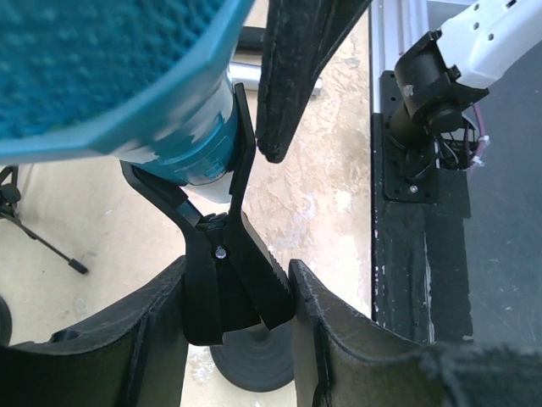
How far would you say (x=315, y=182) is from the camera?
1.557 ft

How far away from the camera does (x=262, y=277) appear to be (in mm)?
115

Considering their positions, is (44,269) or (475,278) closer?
(44,269)

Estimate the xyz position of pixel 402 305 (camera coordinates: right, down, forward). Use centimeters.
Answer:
(15.3, 11.9, 42.4)

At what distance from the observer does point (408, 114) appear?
1.439 feet

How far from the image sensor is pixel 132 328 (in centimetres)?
7.7

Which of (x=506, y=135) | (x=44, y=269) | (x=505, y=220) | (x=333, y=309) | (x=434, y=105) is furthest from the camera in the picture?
(x=506, y=135)

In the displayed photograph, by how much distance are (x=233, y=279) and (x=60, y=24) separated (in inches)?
3.42

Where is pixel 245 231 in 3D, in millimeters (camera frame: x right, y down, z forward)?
(-8, 9, 111)

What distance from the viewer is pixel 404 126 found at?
45.3 centimetres

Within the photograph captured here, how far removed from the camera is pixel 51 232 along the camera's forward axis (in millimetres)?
424

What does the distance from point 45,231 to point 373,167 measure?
0.42 m

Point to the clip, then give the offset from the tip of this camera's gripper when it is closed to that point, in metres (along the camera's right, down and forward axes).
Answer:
(224,246), offset (-0.003, -0.012, -0.036)

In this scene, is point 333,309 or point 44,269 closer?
point 333,309

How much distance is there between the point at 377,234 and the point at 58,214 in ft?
1.28

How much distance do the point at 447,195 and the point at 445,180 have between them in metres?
0.02

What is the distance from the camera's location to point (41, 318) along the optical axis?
39.1 centimetres

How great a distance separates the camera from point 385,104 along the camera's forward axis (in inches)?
20.20
